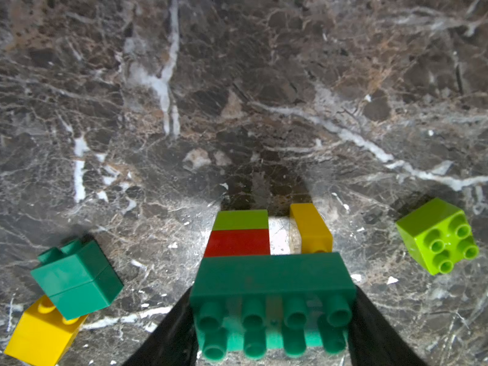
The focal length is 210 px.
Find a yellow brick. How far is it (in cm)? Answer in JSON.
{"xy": [313, 230], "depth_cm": 10.5}
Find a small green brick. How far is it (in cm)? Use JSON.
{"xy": [435, 229], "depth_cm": 12.4}
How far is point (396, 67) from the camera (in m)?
0.117
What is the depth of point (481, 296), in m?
0.163
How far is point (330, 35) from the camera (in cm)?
11.1
